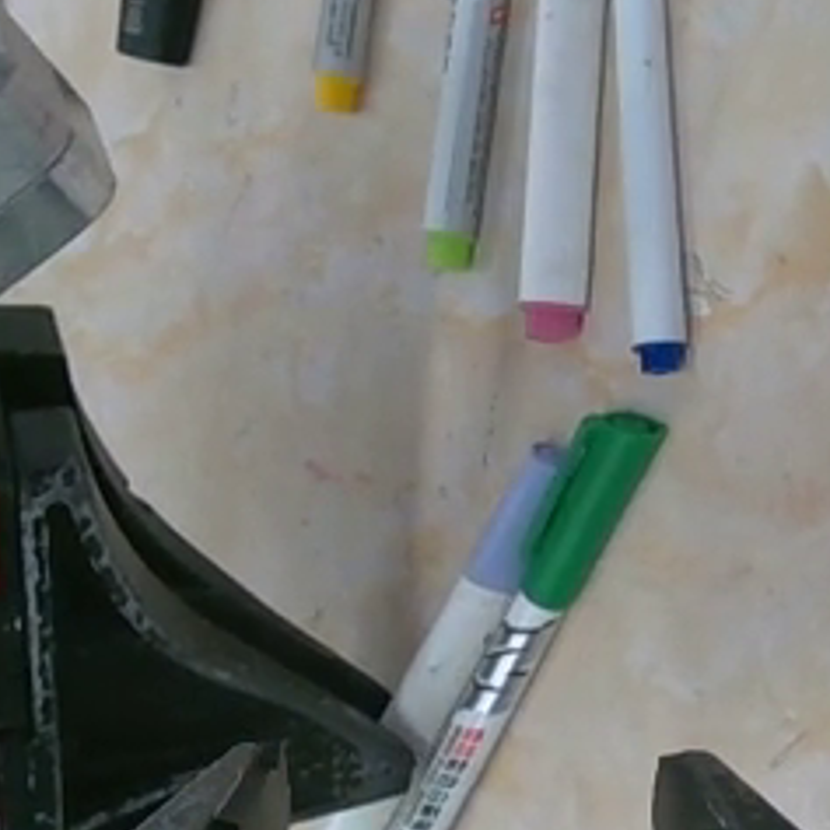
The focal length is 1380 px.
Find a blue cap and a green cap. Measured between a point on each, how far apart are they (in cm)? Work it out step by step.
Blue cap: pixel (499, 558), depth ≈ 27.6 cm
Green cap: pixel (607, 457), depth ≈ 25.5 cm
Difference across the image ≈ 2.8 cm
Depth difference = 27.6 - 25.5 = 2.1 cm
Straight-line distance = sqrt(difference across the image^2 + depth difference^2) = sqrt(2.8^2 + 2.1^2) = 3.5 cm
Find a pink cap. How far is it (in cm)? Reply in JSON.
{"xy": [555, 323], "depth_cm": 26.7}
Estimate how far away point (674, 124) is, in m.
0.253
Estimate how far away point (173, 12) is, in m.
0.348
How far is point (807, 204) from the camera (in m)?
0.235
